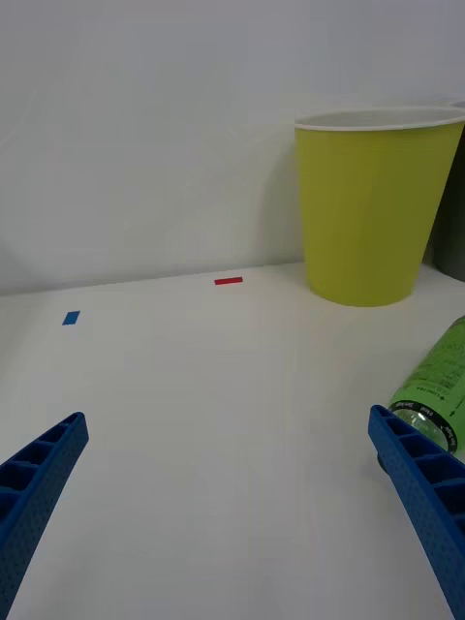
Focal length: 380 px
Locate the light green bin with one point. <372, 224>
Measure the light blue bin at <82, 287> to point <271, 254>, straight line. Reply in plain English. I don't see a light blue bin.
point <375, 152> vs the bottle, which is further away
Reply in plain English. Point <375, 152> is more distant.
